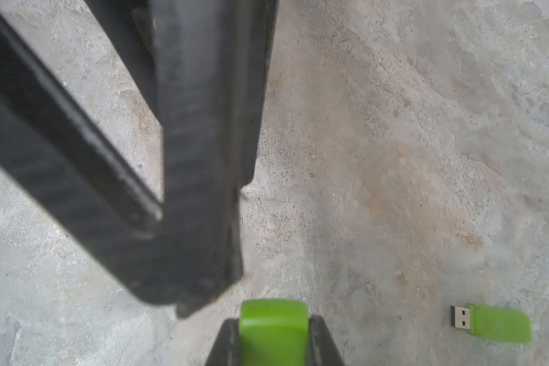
**My fingers need to get to the short green cover at pixel (273, 332). Left or right, up or down, forward or back, by how much each, in cm? Number only. Use signs: + is right and up and forward.**
0.0, 1.2, -0.9

